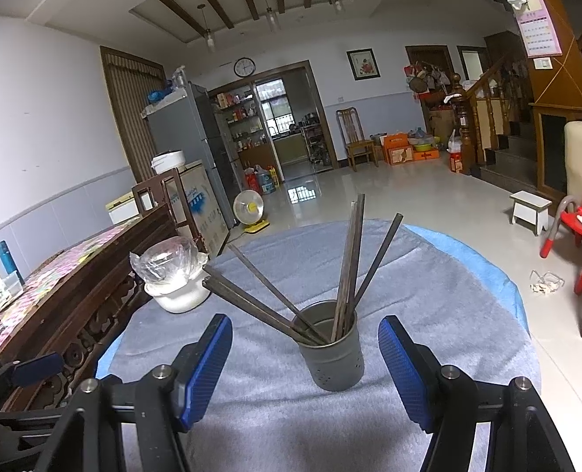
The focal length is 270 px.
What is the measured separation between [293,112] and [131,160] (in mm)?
3223

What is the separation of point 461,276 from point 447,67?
5.48 m

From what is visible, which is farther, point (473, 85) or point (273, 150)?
point (273, 150)

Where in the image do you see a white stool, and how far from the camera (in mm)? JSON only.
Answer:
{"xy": [529, 209], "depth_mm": 1281}

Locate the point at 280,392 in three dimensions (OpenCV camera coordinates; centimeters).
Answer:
(-1.7, 22.0, 33.5)

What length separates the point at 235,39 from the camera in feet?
11.66

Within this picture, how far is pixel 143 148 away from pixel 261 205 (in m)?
1.49

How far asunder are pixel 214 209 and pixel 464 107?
299.7 cm

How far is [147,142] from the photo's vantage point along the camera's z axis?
264.0 cm

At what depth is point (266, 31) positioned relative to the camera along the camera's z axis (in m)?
3.57

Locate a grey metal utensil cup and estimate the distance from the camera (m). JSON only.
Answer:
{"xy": [333, 353], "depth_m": 0.279}

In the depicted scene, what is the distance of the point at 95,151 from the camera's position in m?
1.79

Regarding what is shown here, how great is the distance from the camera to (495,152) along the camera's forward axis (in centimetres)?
226.5

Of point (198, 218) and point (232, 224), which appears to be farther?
point (232, 224)

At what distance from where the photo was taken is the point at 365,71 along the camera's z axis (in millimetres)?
3974

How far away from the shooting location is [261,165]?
463.3 centimetres

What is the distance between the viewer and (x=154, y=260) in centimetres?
55.4

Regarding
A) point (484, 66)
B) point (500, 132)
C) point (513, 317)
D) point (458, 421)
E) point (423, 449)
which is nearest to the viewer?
point (458, 421)

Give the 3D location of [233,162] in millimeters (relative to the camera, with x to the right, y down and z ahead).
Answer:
(-828, -1070, 3753)
